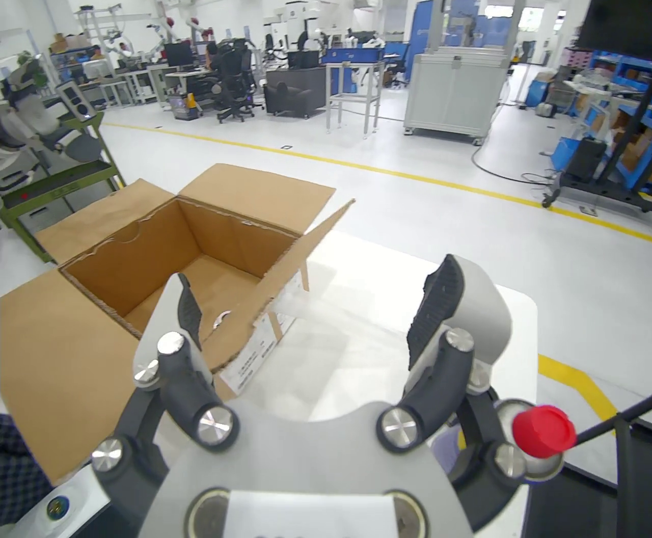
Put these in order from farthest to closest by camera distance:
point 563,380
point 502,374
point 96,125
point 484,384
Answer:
point 96,125 → point 563,380 → point 502,374 → point 484,384

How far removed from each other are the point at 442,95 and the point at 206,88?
3685 millimetres

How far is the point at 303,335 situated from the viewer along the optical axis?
17.14 inches

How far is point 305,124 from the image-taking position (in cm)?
377.8

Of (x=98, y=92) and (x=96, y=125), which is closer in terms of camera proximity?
(x=96, y=125)

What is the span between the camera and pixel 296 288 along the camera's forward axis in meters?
0.416

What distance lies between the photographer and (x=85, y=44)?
4008 millimetres

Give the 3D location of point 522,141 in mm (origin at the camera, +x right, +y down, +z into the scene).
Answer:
(2726, -1565, 3020)

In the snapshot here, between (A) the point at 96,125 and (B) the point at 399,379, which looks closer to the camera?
(B) the point at 399,379

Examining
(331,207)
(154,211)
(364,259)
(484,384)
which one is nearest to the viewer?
(484,384)

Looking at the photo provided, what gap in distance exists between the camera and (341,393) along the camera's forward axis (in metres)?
0.363

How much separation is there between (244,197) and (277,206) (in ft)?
0.238

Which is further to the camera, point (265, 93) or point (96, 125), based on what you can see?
point (265, 93)

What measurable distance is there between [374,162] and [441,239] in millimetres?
1354

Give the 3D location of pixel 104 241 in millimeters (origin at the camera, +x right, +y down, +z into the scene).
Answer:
(-362, -31, 398)

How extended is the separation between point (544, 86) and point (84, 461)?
6.837 metres

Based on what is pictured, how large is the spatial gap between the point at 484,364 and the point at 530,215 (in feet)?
7.800

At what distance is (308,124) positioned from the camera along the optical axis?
377.3 centimetres

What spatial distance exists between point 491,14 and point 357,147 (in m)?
2.817

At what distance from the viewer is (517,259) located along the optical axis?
1.463 meters

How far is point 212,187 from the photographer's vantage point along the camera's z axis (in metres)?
0.480

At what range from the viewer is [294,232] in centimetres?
38.1

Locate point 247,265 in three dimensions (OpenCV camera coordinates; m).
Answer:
(-0.149, 0.012, 0.510)
